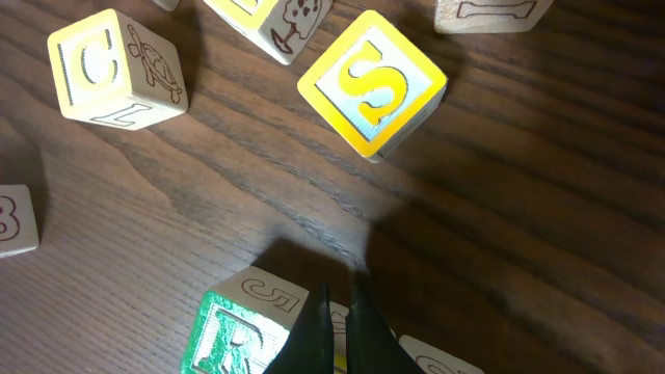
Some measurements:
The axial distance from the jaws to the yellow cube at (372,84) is 0.021 m.
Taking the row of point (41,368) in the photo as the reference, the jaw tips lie above it.
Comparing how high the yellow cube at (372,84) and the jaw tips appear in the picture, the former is higher.
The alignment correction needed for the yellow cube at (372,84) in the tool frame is 0.012 m to the right and 0.058 m up.
